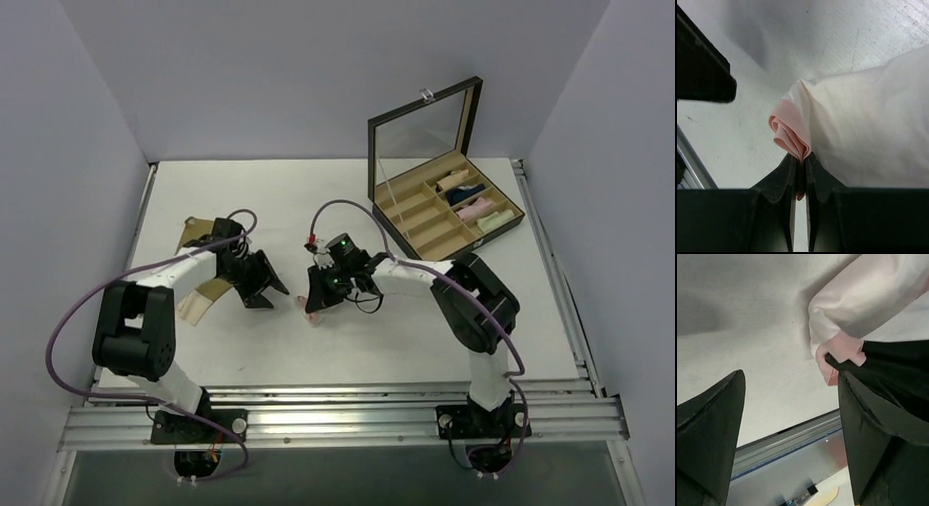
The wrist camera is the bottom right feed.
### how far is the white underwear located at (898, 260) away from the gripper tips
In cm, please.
10.1 cm.

